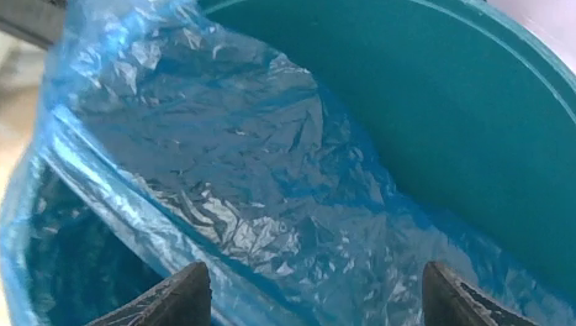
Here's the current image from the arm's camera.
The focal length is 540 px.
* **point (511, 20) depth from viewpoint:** 23 cm
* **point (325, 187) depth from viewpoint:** 20 cm
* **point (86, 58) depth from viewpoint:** 21 cm
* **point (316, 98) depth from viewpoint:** 23 cm
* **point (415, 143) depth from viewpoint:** 31 cm
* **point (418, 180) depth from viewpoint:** 33 cm
